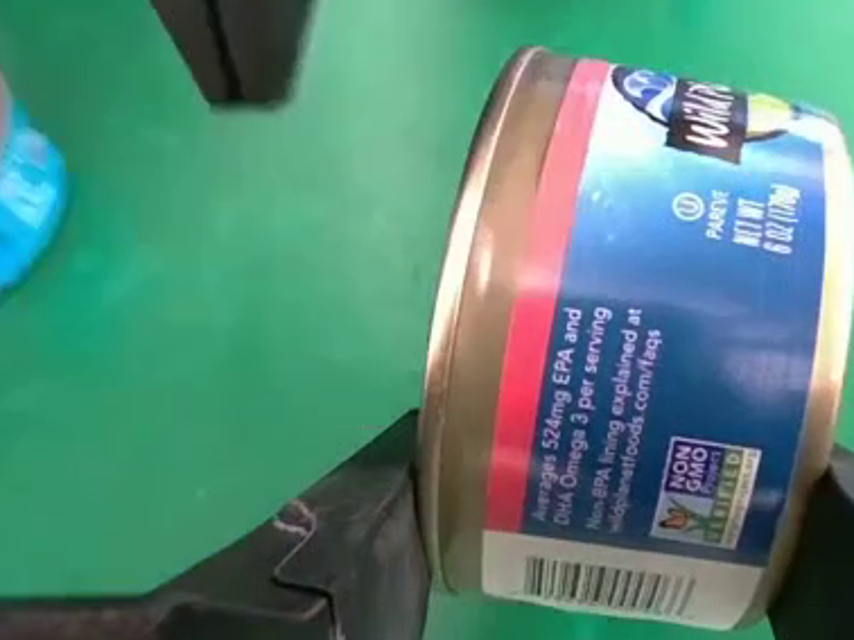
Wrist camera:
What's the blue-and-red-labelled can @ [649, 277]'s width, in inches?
About 1.7 inches.

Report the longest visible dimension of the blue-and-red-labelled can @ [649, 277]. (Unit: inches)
About 2.6 inches.

